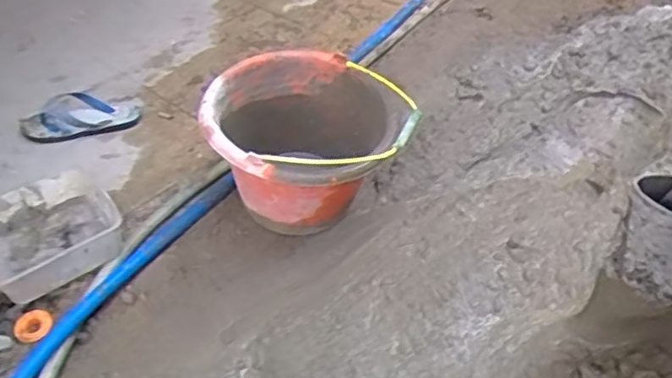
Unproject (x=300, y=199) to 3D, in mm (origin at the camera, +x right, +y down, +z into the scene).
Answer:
(-52, 16, 955)

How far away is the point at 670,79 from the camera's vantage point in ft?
4.674

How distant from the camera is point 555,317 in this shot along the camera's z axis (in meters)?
0.856

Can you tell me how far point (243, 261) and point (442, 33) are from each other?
0.816 meters

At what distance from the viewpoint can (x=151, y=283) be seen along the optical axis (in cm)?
101.2

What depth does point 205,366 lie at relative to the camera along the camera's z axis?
91.3 cm

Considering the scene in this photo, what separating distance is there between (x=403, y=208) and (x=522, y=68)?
531 millimetres

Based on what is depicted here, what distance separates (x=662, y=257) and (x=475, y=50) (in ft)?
2.937

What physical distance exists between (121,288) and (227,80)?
0.365 m

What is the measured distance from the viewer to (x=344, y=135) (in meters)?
1.104

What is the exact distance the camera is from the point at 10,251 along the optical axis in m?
1.051

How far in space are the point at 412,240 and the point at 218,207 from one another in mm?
338

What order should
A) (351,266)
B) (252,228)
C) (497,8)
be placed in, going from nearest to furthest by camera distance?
(351,266), (252,228), (497,8)

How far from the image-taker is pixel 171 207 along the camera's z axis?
111.7cm

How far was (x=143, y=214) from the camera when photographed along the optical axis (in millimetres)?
1110

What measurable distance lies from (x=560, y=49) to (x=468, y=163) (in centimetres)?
45.0

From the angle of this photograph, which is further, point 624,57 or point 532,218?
point 624,57

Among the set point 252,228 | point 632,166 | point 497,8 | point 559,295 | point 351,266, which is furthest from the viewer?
point 497,8

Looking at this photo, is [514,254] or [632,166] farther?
[632,166]

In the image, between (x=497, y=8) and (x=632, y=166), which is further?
(x=497, y=8)

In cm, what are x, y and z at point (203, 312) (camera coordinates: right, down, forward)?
(-19.9, 18.6, 97.3)

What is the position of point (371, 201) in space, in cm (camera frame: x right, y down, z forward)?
(6.1, 2.1, 113.0)

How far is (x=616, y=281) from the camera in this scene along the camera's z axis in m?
0.748
